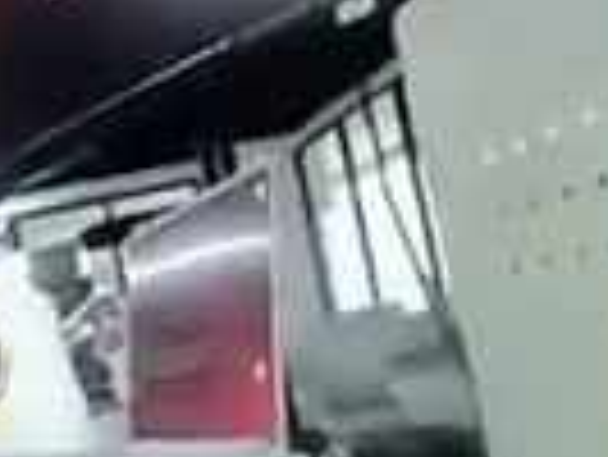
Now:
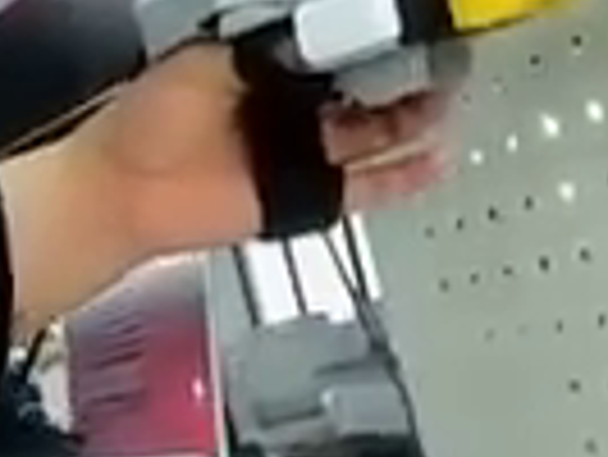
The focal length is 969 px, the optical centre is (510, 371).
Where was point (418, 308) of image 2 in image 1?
[487, 292]
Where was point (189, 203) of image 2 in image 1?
moved
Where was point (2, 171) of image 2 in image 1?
moved
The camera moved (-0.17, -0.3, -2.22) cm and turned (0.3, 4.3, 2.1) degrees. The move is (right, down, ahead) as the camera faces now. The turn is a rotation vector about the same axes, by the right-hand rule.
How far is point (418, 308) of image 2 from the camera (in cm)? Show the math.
In image 1: (487, 292)
Lens distortion: small
Corrected for the turn = (487, 292) rotated by (-0.3, -4.3, -2.1) degrees = (411, 299)
Shift in y = 299 − 308 = -9 px, too small to triangulate
Depth by eye ≈ 47.9 cm
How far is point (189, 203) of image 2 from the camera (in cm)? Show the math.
In image 1: it moved, so can't triangulate
Depth by eye ≈ 34.2 cm
